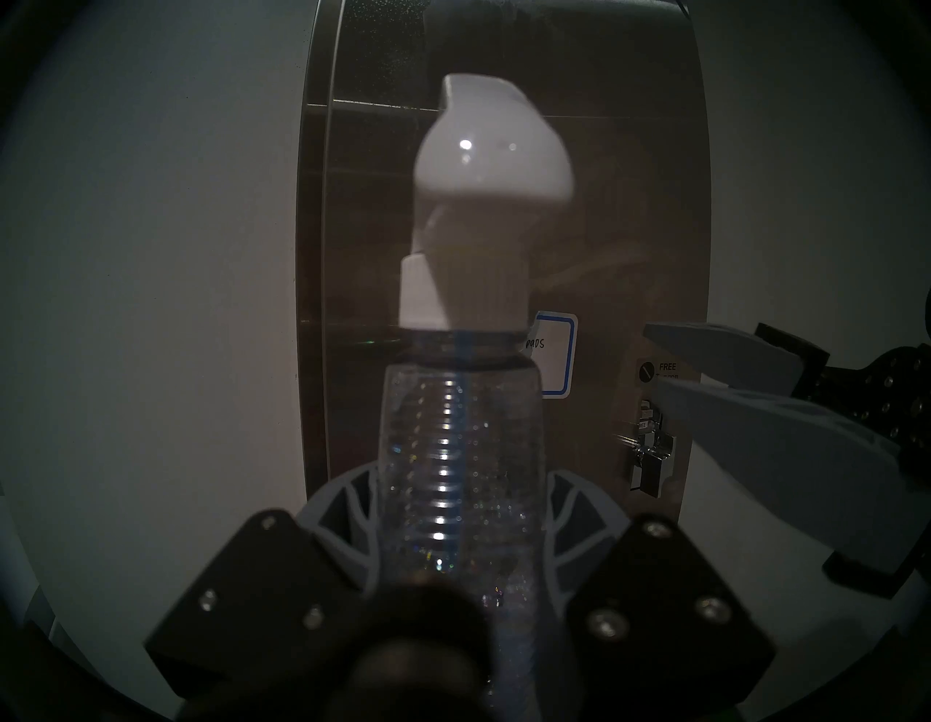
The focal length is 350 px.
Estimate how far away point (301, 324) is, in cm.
22.7
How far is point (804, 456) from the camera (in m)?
0.068
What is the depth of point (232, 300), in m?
0.213
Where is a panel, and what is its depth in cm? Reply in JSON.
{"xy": [630, 202], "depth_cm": 24.3}
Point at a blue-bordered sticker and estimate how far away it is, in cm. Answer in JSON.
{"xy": [559, 352], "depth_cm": 24.1}
